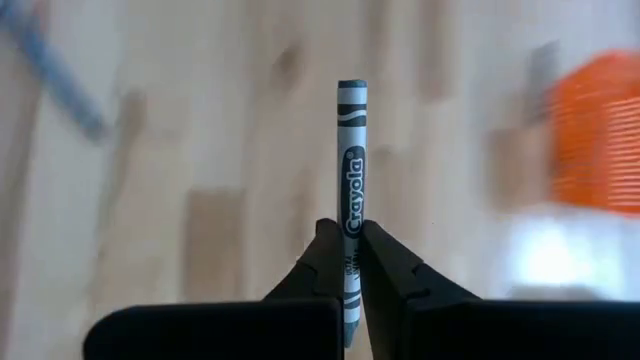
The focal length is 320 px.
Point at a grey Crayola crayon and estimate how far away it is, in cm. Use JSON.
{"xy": [352, 88], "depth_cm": 8.9}
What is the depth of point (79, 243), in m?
0.201
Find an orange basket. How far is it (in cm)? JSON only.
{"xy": [596, 94], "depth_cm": 30.1}
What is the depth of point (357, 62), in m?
0.275
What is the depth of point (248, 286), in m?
0.231
